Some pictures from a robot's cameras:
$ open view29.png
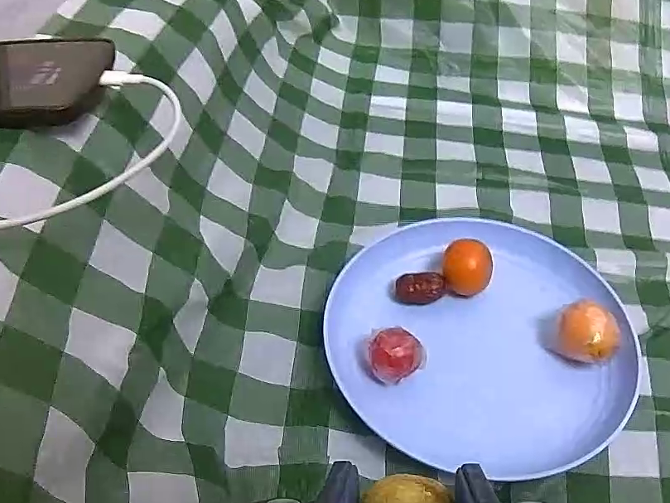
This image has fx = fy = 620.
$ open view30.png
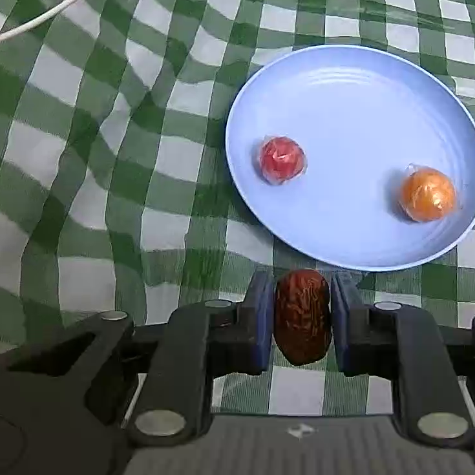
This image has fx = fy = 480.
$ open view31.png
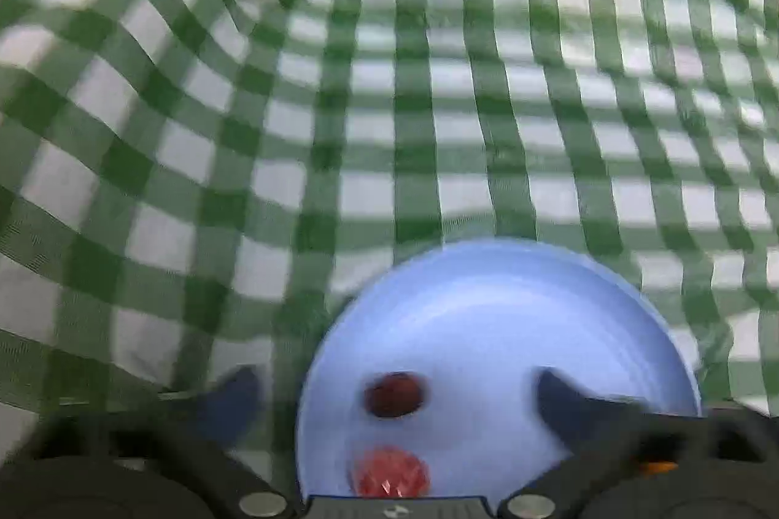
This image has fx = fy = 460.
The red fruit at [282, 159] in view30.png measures 0.034 meters across.
